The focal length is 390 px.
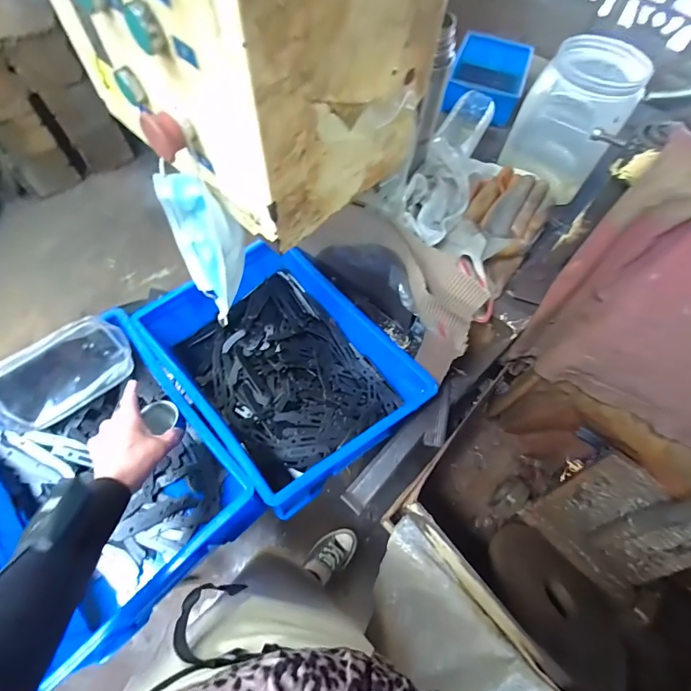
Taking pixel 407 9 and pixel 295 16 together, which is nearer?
pixel 295 16

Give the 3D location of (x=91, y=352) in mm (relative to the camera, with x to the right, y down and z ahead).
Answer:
(-401, 12, 621)

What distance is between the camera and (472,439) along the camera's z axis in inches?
26.65

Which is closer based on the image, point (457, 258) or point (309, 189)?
point (309, 189)

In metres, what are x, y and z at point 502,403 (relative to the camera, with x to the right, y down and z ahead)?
(0.231, 0.085, 0.581)

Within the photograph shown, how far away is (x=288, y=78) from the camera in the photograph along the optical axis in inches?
9.77

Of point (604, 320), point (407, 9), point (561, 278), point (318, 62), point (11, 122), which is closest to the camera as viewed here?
point (318, 62)

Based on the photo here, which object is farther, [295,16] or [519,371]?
[519,371]

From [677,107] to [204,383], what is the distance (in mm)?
2129

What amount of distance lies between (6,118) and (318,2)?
6.016ft

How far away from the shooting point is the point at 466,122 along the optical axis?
672mm

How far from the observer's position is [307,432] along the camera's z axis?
2.186ft

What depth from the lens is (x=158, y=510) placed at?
0.616 meters

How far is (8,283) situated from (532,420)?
197.1 cm

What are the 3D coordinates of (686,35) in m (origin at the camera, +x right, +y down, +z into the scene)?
(1.401, -1.274, 1.621)

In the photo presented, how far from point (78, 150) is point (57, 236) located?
1.256 feet

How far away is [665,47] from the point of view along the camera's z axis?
1671mm

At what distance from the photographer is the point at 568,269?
1.485 ft

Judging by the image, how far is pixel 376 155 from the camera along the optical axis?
386mm

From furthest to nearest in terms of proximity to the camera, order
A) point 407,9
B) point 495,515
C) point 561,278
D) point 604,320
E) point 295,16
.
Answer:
1. point 495,515
2. point 561,278
3. point 604,320
4. point 407,9
5. point 295,16

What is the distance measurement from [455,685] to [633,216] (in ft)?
1.981

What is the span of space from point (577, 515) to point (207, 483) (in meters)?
0.546

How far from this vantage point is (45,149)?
1.570 m
